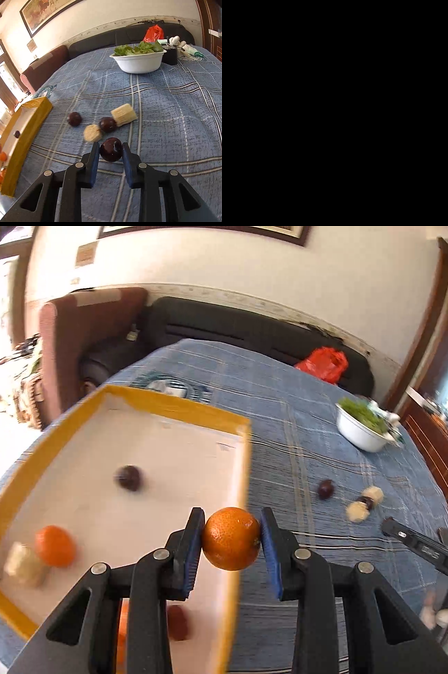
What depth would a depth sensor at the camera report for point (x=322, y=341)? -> Around 131.4 centimetres.
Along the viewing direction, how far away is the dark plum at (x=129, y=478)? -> Around 20.1 centimetres.
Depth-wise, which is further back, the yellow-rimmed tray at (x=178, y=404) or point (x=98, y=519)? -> The yellow-rimmed tray at (x=178, y=404).
